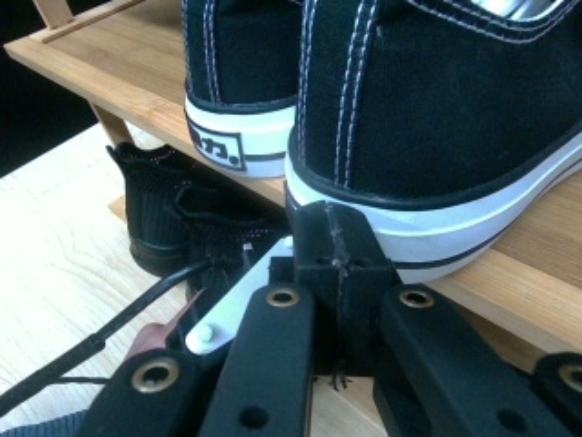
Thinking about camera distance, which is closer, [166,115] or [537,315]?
[537,315]

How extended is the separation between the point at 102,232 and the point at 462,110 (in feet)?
1.32

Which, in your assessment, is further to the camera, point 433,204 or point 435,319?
point 433,204

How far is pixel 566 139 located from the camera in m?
0.12

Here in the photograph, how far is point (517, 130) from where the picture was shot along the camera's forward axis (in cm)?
11.2

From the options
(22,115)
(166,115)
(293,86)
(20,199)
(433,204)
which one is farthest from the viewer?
(22,115)

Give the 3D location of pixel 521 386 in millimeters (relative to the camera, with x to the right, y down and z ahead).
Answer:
(31, 22, 53)

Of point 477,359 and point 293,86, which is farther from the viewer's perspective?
point 293,86

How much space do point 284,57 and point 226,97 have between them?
2.5cm

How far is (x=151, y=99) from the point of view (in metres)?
0.22

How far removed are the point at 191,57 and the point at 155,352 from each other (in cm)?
11.1

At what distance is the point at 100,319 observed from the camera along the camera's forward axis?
0.35 meters

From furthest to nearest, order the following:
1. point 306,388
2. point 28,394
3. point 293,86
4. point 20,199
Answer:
1. point 20,199
2. point 28,394
3. point 293,86
4. point 306,388

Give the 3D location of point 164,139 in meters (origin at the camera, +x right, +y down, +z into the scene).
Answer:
(-0.066, -0.041, 0.204)

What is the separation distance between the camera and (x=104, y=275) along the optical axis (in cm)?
38.2

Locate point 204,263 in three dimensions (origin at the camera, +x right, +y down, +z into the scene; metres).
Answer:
(-0.046, 0.024, 0.210)

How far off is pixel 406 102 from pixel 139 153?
0.26 meters

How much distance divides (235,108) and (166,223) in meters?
0.19

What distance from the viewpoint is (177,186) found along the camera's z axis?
30.5 cm

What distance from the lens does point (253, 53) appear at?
0.435ft

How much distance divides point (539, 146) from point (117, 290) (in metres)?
0.36

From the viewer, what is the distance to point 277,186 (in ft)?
0.53

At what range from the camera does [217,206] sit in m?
0.27
